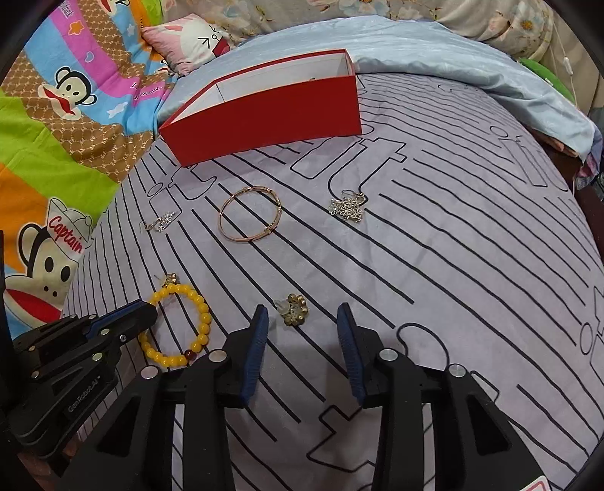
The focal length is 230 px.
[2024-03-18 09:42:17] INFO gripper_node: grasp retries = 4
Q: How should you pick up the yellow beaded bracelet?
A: I should pinch it gently by a section of beads and lift slowly so the string isn't strained.
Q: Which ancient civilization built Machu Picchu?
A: The Inca
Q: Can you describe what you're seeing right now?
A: I see several pieces of jewelry and a red box laid out on a striped bed sheet, with my gripper's fingers in front and colorful bedding around.
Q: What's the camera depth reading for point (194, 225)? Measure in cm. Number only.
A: 20.1
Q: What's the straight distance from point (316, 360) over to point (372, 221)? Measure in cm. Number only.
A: 10.0
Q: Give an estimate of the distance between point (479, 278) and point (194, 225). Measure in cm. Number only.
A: 23.3
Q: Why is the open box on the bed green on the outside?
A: The box isn't green on the outside; it's red.
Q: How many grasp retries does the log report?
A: 4 retries
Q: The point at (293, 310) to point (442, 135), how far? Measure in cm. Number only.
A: 22.3
